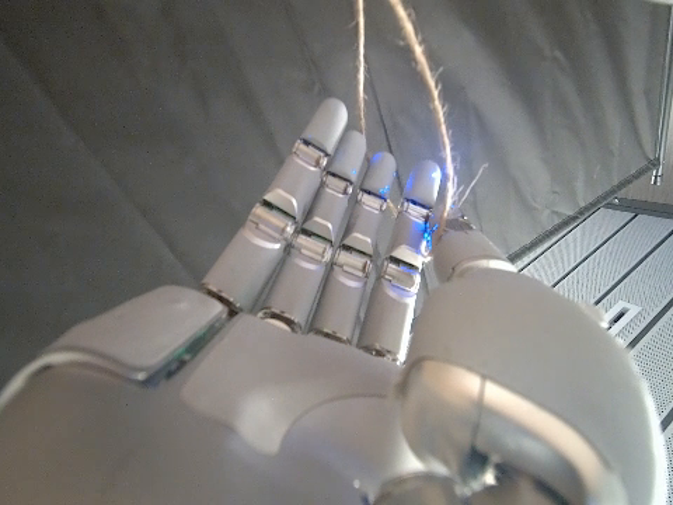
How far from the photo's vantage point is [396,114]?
52.0cm

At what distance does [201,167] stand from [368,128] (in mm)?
259

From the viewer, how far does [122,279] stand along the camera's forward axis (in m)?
0.44

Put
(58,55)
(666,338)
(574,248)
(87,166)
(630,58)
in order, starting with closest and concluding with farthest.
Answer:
(58,55) → (87,166) → (630,58) → (666,338) → (574,248)

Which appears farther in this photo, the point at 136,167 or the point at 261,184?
the point at 261,184

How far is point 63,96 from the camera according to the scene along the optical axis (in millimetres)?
363

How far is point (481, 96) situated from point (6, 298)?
0.77 metres

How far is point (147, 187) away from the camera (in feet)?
1.38

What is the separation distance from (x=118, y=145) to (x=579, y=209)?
3.250 ft

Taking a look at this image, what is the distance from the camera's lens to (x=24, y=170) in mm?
370

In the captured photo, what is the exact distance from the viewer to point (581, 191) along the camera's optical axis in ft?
2.56

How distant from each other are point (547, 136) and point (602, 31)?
8.55 inches

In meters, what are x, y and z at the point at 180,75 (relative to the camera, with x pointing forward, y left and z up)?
(0.396, 0.190, 0.200)

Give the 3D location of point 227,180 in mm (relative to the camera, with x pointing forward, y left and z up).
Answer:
(453, 154, 94)

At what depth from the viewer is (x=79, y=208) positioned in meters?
0.40

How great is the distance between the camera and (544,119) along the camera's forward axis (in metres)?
0.65

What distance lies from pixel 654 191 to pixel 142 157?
2.49 m

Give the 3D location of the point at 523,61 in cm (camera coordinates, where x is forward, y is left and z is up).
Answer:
(58.6, -35.4, 33.3)

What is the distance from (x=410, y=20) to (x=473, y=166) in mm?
268

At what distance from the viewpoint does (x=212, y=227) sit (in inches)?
18.35

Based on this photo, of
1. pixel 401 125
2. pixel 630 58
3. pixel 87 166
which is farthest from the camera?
pixel 630 58

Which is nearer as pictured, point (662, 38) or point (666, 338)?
point (662, 38)
